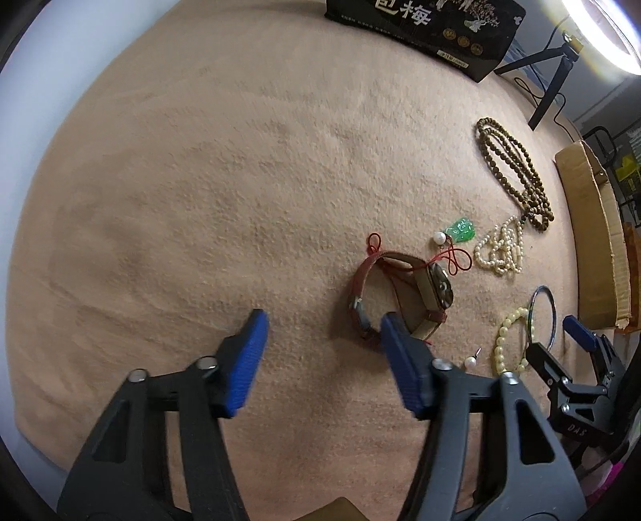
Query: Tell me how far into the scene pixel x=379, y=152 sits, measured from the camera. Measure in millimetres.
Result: 162 mm.
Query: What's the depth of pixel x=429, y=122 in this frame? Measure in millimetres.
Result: 180 mm.
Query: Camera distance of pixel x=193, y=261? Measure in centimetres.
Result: 12.7 cm.
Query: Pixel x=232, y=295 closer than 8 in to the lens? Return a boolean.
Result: True
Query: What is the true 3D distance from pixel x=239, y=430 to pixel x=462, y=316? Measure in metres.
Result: 0.160 m.
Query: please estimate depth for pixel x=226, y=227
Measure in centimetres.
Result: 13.4 cm.
